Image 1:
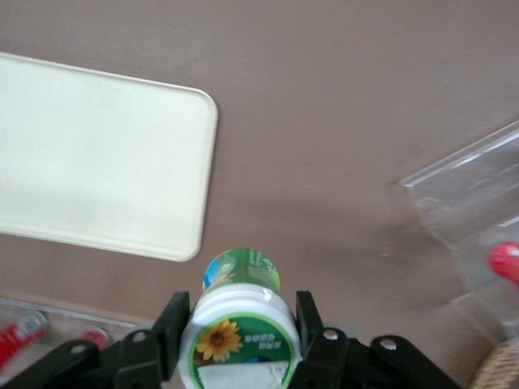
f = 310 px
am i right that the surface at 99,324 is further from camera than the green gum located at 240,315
yes
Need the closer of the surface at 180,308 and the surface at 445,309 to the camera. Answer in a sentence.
Comparing the surface at 180,308 with the surface at 445,309, the nearer to the camera is the surface at 180,308.
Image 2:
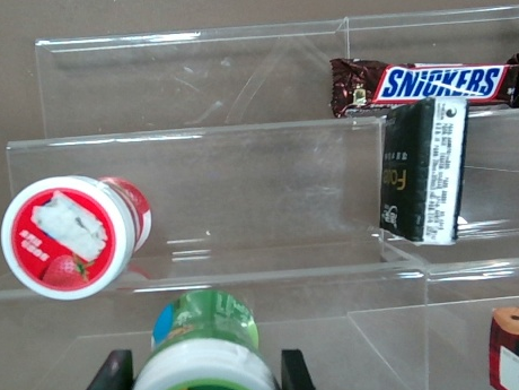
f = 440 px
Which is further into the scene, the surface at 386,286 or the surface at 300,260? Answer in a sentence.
Of the surface at 386,286 and the surface at 300,260, the more distant from the viewpoint is the surface at 300,260.
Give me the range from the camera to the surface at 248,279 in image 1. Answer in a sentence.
The camera sees the surface at 248,279 in image 1 at a depth of 0.157 metres.
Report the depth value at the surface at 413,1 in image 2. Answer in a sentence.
The depth of the surface at 413,1 in image 2 is 0.366 metres.
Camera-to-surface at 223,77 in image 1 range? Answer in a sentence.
From the lens, the surface at 223,77 in image 1 is about 0.450 metres away.
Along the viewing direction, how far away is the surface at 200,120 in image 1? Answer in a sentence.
The surface at 200,120 in image 1 is at a depth of 0.461 metres.
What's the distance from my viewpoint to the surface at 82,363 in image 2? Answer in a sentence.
The distance between the lens and the surface at 82,363 in image 2 is 0.252 metres.
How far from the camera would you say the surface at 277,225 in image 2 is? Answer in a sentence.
The surface at 277,225 in image 2 appears at a camera distance of 0.325 metres.
